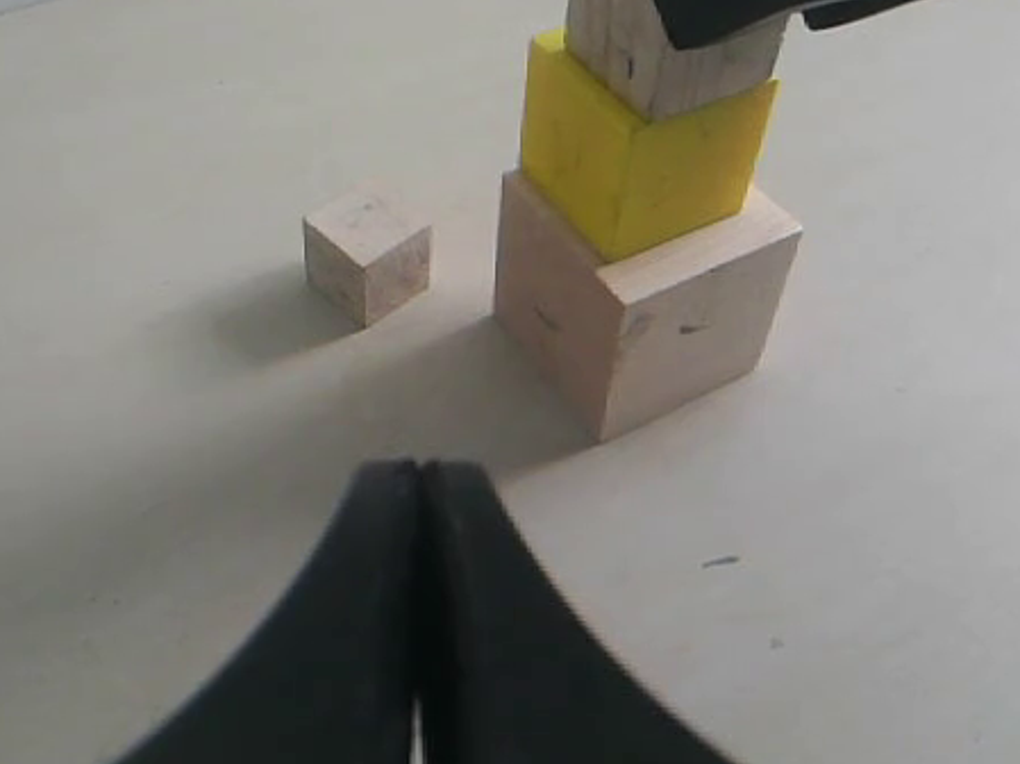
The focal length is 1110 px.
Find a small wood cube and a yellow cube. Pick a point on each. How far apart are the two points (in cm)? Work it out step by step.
Small wood cube: pixel (369, 253), depth ≈ 45.4 cm
Yellow cube: pixel (637, 183), depth ≈ 36.7 cm
Difference in the image plane ≈ 9.5 cm
Depth difference = 45.4 − 36.7 = 8.7 cm
Straight-line distance = √(difference in the image plane² + depth difference²) = √(9.5² + 8.7²) = 12.9 cm
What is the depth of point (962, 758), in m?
0.35
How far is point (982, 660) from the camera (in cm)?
37.2
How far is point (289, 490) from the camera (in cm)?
42.0
